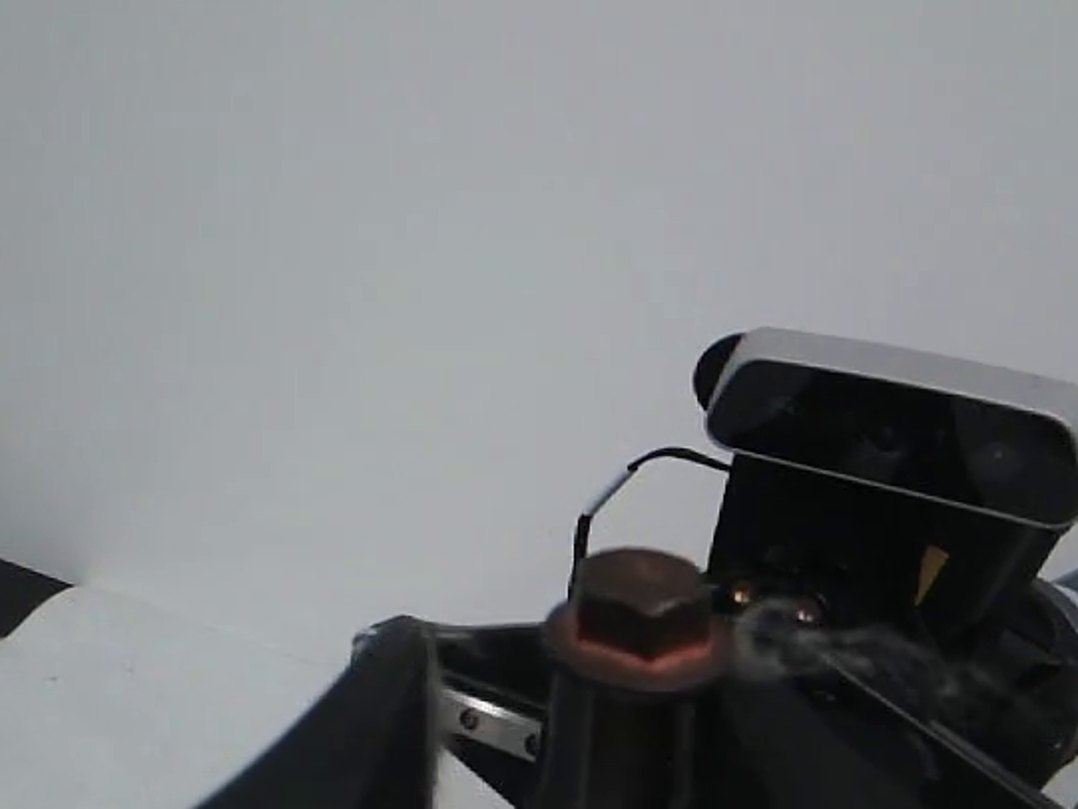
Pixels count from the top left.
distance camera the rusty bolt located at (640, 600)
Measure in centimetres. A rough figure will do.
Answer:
That's 10 cm.
